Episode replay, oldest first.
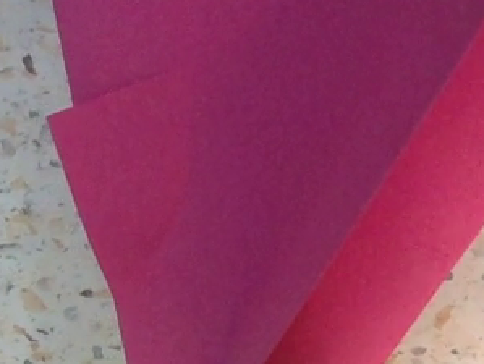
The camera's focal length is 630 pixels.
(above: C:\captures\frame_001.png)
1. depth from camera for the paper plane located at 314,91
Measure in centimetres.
10 cm.
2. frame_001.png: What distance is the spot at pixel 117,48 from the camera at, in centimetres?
Its depth is about 10 cm.
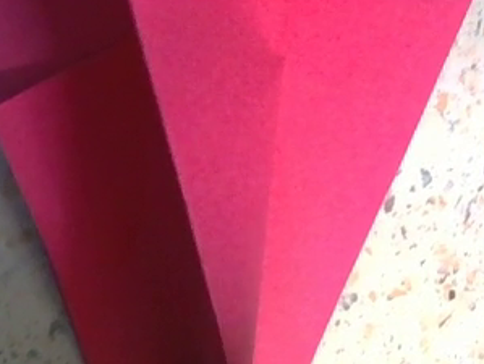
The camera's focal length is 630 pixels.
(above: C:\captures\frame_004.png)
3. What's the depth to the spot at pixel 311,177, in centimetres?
Roughly 10 cm.
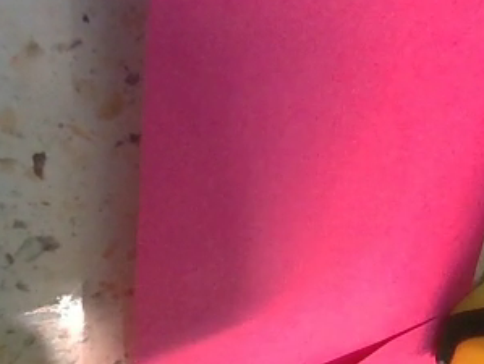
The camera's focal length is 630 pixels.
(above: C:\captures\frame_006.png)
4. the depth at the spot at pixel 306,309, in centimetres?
Estimated at 12 cm.
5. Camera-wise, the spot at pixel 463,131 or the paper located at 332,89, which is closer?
The paper located at 332,89 is closest.
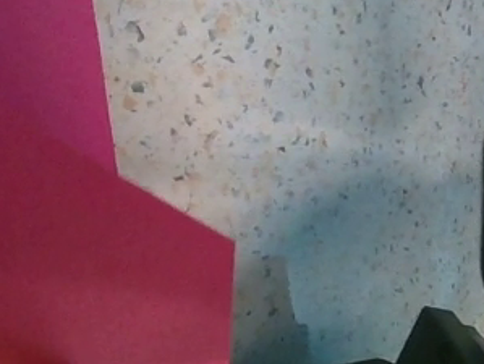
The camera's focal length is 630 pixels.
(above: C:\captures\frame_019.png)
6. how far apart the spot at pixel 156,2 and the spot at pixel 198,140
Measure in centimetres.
3 cm or so.
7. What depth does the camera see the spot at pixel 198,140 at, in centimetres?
It's roughly 13 cm from the lens.
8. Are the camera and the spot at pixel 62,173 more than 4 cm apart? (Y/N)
Y.
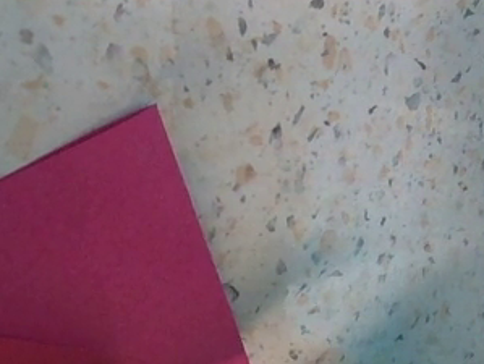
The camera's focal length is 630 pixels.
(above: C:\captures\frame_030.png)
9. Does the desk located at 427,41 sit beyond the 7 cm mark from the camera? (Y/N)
Y.
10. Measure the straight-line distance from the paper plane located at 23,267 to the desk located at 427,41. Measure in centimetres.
The distance is about 9 cm.
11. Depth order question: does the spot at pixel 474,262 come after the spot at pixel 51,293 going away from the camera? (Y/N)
Y.
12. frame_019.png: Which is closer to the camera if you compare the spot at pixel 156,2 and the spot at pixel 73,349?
The closer one is the spot at pixel 73,349.
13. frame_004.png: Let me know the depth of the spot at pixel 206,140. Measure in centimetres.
Roughly 8 cm.
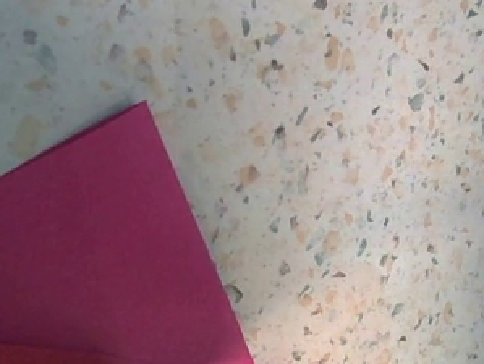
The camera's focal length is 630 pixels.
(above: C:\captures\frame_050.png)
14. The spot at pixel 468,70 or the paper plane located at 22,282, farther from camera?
It's the spot at pixel 468,70.
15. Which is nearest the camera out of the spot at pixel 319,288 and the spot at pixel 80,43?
The spot at pixel 80,43 is the nearer one.
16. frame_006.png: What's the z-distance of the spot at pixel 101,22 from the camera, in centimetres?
Its depth is about 8 cm.
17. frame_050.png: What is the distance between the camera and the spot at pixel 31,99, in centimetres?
Estimated at 8 cm.
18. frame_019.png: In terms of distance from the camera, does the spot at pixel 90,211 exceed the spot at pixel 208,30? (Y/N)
N.
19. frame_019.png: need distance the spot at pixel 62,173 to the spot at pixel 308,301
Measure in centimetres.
11 cm or so.
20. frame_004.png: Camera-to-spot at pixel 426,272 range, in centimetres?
Its depth is about 12 cm.
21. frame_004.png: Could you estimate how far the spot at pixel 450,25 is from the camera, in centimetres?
Estimated at 11 cm.
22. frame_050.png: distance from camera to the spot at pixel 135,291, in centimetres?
Its depth is about 9 cm.
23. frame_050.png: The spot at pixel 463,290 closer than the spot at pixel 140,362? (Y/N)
N.
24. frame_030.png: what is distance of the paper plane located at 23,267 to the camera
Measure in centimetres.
Around 8 cm.
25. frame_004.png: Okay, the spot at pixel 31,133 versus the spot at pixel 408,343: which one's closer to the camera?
That would be the spot at pixel 31,133.
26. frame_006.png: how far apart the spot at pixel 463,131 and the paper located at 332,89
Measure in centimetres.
~4 cm
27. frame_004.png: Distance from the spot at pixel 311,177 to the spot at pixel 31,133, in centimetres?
Estimated: 5 cm.
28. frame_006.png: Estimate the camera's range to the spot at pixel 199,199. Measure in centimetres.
The camera is 10 cm from the spot at pixel 199,199.
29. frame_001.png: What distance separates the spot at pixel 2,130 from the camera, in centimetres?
Its depth is about 11 cm.
